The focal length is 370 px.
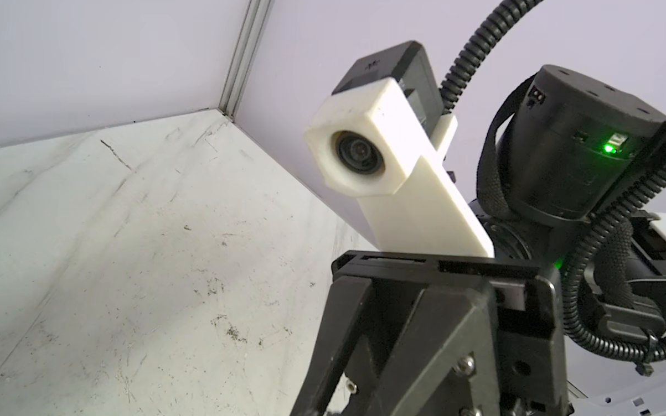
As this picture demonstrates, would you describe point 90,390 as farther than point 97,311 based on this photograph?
No

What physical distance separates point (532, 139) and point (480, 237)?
0.06m

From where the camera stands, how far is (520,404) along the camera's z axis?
150 millimetres

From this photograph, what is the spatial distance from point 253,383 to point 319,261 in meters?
0.24

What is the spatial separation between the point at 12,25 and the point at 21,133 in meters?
0.14

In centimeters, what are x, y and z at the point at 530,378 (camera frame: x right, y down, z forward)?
(7.7, 6.3, 14.6)

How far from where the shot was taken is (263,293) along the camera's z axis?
0.52m

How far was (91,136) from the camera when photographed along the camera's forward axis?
0.57 meters

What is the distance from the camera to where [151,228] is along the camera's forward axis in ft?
1.67

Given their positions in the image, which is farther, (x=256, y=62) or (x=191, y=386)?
(x=256, y=62)

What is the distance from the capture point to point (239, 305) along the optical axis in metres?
0.49

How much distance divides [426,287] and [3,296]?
16.81 inches

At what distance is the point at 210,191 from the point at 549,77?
0.53 m

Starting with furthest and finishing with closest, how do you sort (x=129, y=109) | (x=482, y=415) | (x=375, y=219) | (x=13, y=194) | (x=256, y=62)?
(x=256, y=62) → (x=129, y=109) → (x=13, y=194) → (x=375, y=219) → (x=482, y=415)

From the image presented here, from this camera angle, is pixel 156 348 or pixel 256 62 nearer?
pixel 156 348

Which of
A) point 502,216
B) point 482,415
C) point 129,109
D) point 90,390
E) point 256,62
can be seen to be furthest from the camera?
point 256,62

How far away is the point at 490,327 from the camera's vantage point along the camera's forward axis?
135 millimetres

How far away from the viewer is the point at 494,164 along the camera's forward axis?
0.20m

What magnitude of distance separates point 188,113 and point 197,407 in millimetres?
575

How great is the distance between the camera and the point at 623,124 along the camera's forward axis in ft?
0.54

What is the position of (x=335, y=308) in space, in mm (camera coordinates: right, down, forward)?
(1, 41, 159)

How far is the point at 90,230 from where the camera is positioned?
45.9cm

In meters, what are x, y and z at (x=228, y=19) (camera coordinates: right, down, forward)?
(-0.198, -0.331, 0.717)
